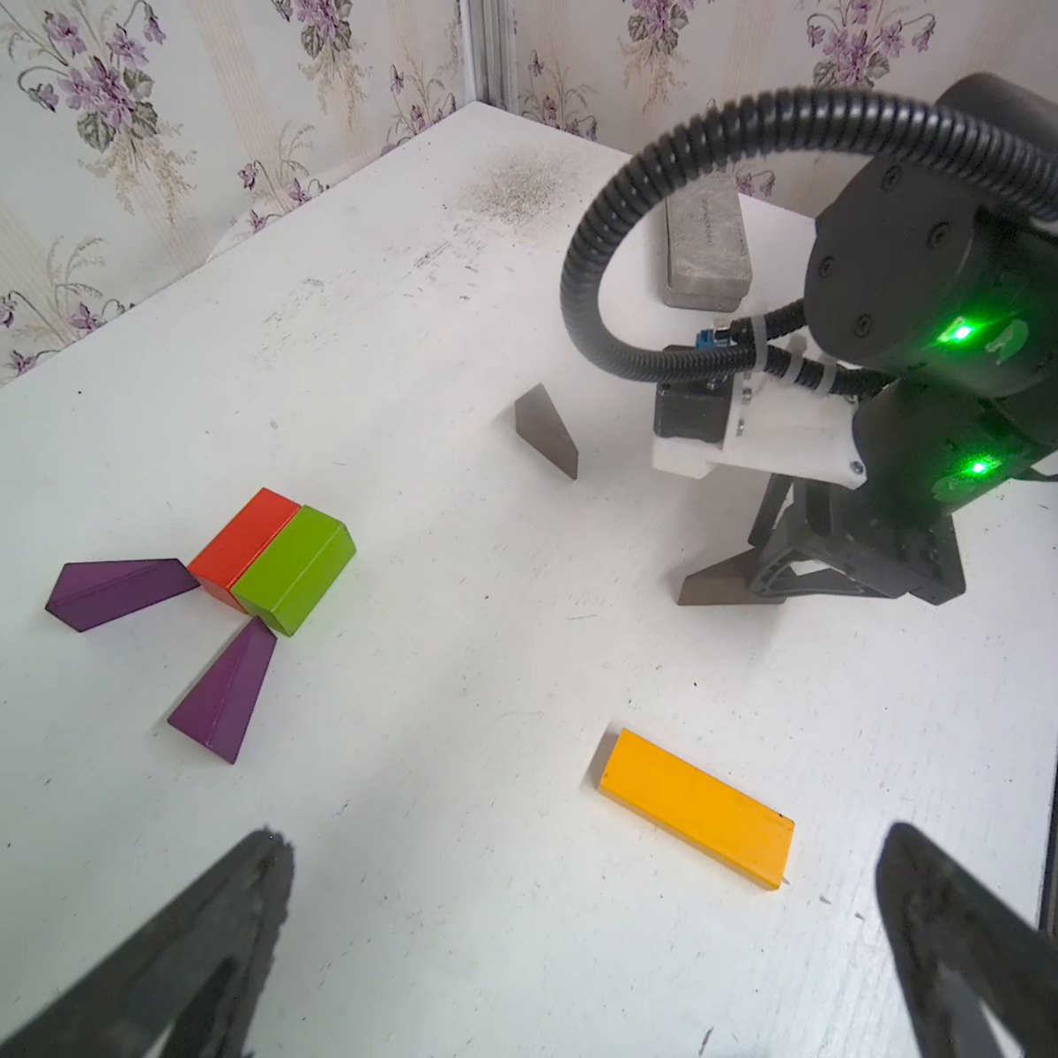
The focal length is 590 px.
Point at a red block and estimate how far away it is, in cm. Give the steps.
Pixel: (267, 512)
Edge pixels: (212, 595), (268, 490)
Size in the image = √((268 − 212)² + (595 − 490)²) = 119 px
Real size ≈ 6.3 cm
Distance = focal length × real size / size in the image = 590 × 6.3 / 119 = 31.2 cm
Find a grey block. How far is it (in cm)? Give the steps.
Pixel: (708, 273)
Edge pixels: (666, 239), (746, 241)
Size in the image = √((746 − 666)² + (241 − 239)²) = 80 px
Real size ≈ 6.8 cm
Distance = focal length × real size / size in the image = 590 × 6.8 / 80 = 50.1 cm
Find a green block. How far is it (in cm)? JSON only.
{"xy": [290, 575], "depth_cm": 32.1}
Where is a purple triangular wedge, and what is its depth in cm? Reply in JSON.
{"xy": [214, 714], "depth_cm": 28.1}
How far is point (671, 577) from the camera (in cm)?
36.7
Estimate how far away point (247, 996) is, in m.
0.085
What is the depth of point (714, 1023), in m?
0.251
